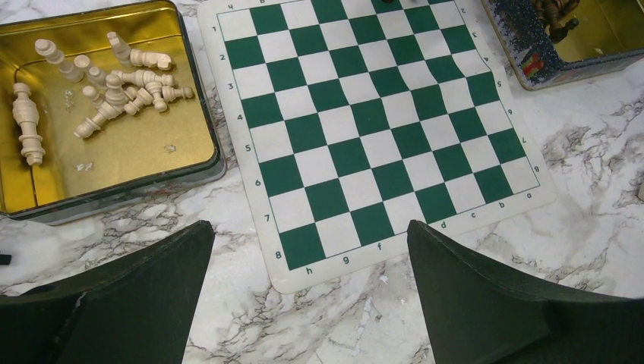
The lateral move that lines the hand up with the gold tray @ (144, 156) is 16.8 centimeters left.
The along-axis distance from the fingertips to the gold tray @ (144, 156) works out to 14.7 centimeters.
